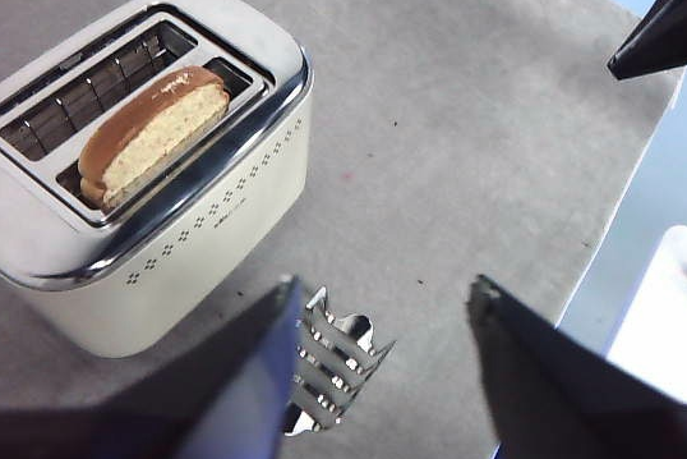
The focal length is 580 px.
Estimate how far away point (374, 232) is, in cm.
57.4
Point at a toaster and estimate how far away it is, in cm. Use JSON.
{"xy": [114, 276], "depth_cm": 35.2}
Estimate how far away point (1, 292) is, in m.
0.49
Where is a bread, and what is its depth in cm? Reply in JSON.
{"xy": [174, 110], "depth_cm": 34.9}
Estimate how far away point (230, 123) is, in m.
0.40
